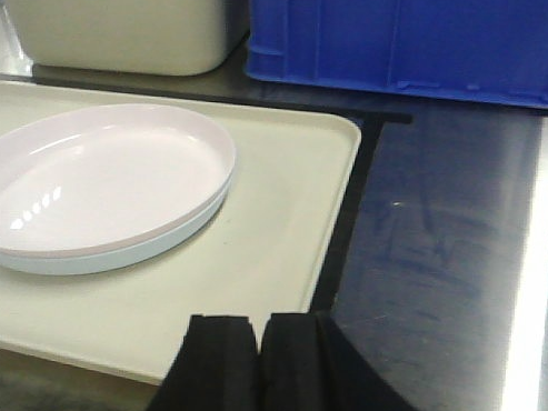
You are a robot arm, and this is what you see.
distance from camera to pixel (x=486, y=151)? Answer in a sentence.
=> It's 41cm away.
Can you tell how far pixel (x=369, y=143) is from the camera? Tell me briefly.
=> 42cm, roughly.
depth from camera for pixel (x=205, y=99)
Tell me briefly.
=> 50cm or so.
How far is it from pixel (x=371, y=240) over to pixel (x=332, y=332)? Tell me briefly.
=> Around 23cm.
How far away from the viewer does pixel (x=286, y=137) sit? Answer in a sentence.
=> I'd say 43cm.
